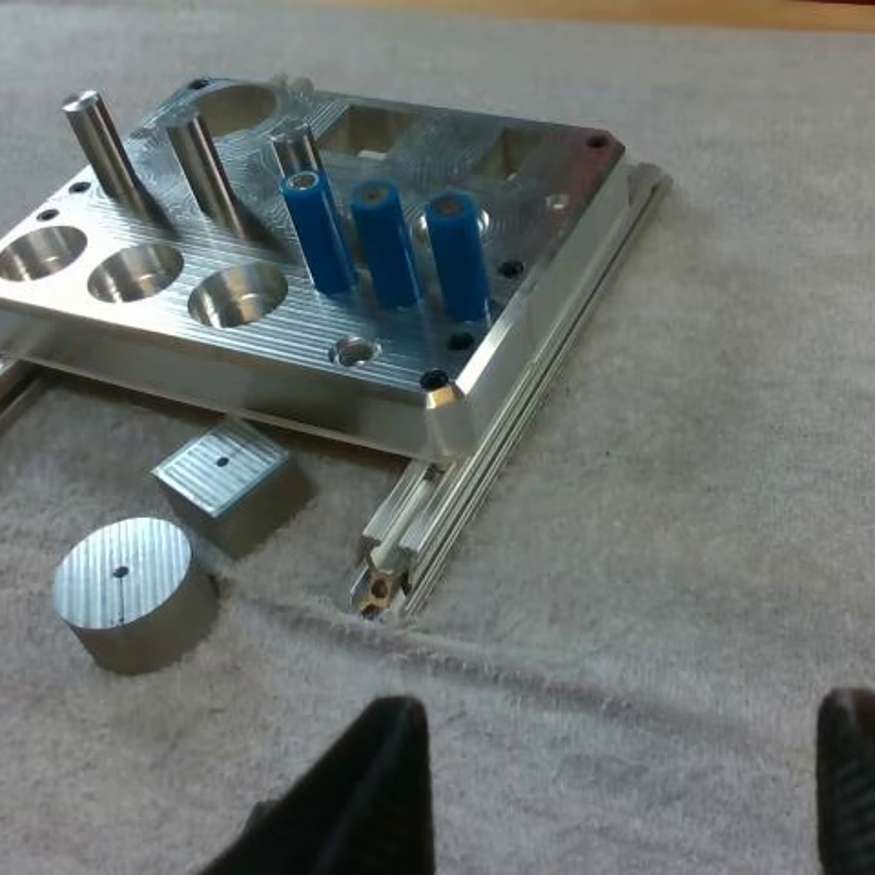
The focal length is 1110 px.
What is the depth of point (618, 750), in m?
0.360
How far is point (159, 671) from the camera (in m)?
0.400
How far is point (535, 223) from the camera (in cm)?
46.6
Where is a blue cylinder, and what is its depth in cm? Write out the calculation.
Location: (378, 217)
Endpoints: (369, 181), (402, 306)
Apparent size = √((402 - 369)² + (306 - 181)²) = 129 px
Actual size ≈ 4.9 cm
Depth = focal length · actual size / apparent size = 1110 · 4.9 / 129 = 42.2 cm
